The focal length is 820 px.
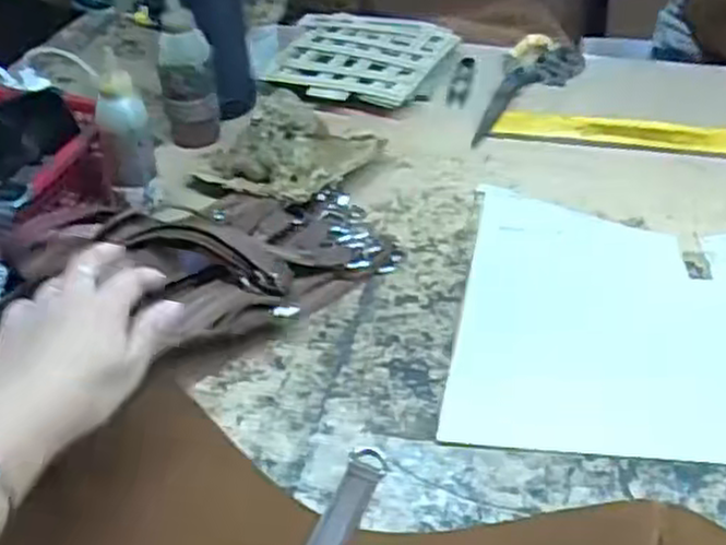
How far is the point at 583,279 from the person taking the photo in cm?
65.1

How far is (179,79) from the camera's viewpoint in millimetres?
795

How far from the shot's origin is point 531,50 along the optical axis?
980 millimetres

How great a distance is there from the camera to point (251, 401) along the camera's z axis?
562mm

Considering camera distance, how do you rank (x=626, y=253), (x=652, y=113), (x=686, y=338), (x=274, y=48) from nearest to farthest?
(x=686, y=338) → (x=626, y=253) → (x=652, y=113) → (x=274, y=48)

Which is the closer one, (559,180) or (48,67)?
(559,180)

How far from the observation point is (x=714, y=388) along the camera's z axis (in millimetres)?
569

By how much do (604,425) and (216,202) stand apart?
0.383m

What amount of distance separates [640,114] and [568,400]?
418 millimetres

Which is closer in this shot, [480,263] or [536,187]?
[480,263]

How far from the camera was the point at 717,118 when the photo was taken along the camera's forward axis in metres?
0.833

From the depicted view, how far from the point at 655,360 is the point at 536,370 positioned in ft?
0.293

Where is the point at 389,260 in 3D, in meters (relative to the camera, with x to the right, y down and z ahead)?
(0.021, -0.010, 0.669)

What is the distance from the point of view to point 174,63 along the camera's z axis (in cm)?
78.9

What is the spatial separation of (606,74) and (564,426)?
0.540 metres

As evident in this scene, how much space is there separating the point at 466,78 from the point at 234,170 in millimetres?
331

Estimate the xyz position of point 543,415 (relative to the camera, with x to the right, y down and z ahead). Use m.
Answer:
(0.120, 0.095, 0.547)

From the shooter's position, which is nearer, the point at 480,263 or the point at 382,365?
the point at 382,365

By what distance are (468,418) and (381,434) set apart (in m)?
0.058

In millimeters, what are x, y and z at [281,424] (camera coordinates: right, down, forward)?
(-54, 100, 545)

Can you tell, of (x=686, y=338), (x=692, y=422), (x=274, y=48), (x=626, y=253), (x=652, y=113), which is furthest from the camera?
(x=274, y=48)

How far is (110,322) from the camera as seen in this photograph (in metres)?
0.459

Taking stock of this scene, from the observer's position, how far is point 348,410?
55.2cm
